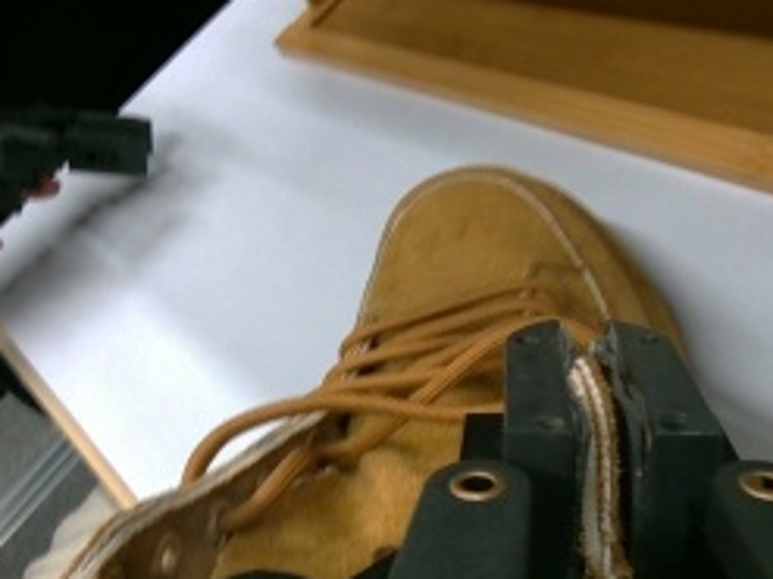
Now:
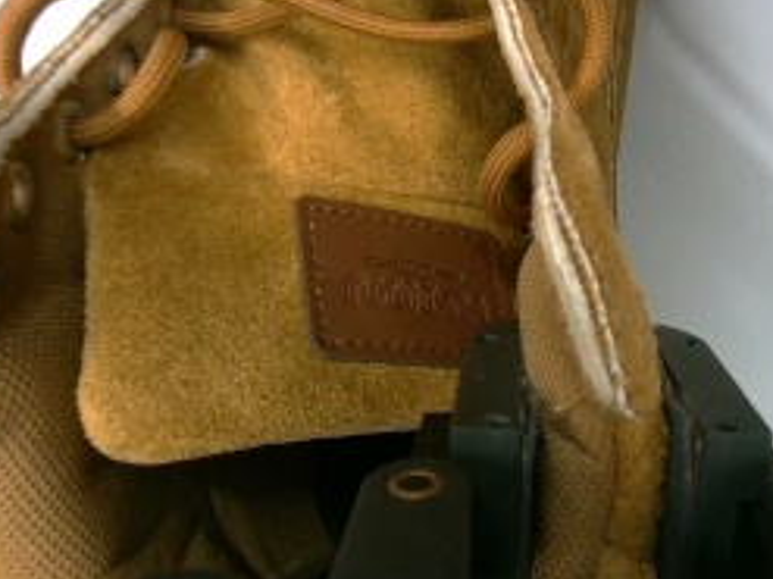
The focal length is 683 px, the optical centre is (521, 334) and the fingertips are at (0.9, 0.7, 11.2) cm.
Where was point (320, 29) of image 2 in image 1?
[415, 437]
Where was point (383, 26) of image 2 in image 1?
[459, 411]
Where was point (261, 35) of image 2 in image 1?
[371, 450]
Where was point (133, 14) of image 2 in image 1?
[281, 443]
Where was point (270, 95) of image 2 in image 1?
[372, 487]
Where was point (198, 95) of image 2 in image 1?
[321, 497]
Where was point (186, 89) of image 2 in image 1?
[311, 494]
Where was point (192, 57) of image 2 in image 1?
[320, 471]
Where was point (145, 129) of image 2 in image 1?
[273, 517]
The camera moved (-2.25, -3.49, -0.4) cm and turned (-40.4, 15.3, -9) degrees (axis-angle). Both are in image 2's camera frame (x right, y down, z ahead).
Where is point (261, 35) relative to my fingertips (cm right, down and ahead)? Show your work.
Match in image 1: (371, 450)
Lens distortion: small
With the camera's turn undone = (371, 450) rotated by (40.4, -15.3, 9) degrees = (133, -146)
Shift in y = -146 - 35 = -181 px
Pixels from centre = -146 - 334 = -480 px
Depth = (focal length * move down - pixels from centre * move ahead) / shift = (683 * (-3.49) - (-480) * (-0.4)) / (-181) = (-2383.67 - 192) / (-181) = -2575.67 / (-181) = 14.2 cm
Right of the camera = (x - centre x) * depth / focal length = (261 - 521) * 14.2 / 683 = -5.4 cm
Down from the camera = (y - centre y) * depth / focal length = (35 - 334) * 14.2 / 683 = -6.2 cm
From the fingertips = (right, down, depth) - fingertips = (-5.4, -6.2, 14.2) - (0.9, 0.7, 11.2) = (-6.3, -6.9, 3.0) cm
Is that point where the fingertips would close? no
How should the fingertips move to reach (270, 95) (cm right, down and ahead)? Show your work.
Match in image 1: (372, 487)
Lens distortion: small
With the camera's turn undone = (372, 487) rotated by (40.4, -15.3, 9) degrees = (140, -91)
Shift in y = -91 - 95 = -186 px
Pixels from centre = -91 - 334 = -425 px
Depth = (focal length * move down - pixels from centre * move ahead) / shift = (683 * (-3.49) - (-425) * (-0.4)) / (-186) = (-2383.67 - 170) / (-186) = -2553.67 / (-186) = 13.7 cm
Right of the camera = (x - centre x) * depth / focal length = (270 - 521) * 13.7 / 683 = -5.0 cm
Down from the camera = (y - centre y) * depth / focal length = (95 - 334) * 13.7 / 683 = -4.8 cm
From the fingertips = (right, down, depth) - fingertips = (-5.0, -4.8, 13.7) - (0.9, 0.7, 11.2) = (-5.9, -5.5, 2.5) cm
Is that point where the fingertips would close? no
